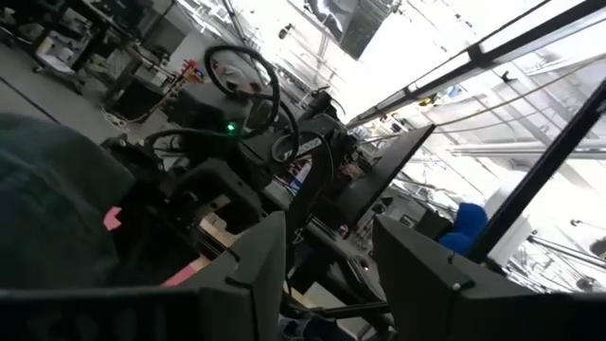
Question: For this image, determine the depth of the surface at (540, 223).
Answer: around 372cm

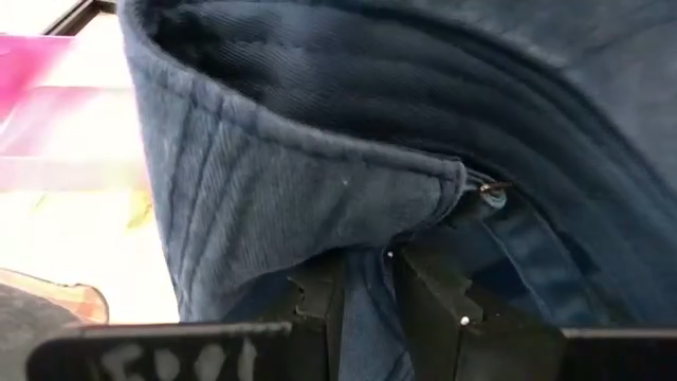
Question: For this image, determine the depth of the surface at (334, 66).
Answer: around 9cm

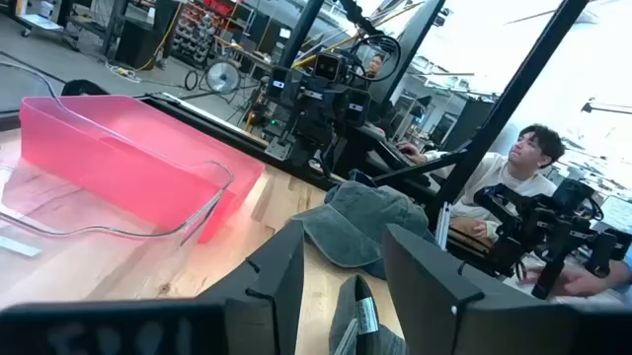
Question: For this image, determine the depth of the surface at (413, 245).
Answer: around 9cm

